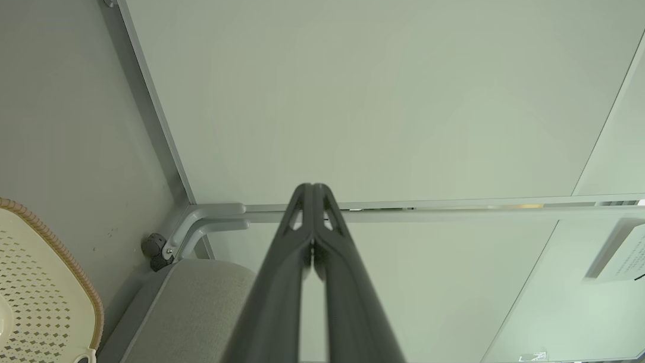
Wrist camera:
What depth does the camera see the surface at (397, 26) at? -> Maybe 61.9 centimetres.
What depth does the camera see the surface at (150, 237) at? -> Maybe 75.0 centimetres.
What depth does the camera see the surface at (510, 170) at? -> Maybe 82.4 centimetres.
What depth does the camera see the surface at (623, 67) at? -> Maybe 65.5 centimetres.
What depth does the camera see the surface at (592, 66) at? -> Maybe 65.7 centimetres.
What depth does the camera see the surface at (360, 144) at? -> Maybe 78.5 centimetres.
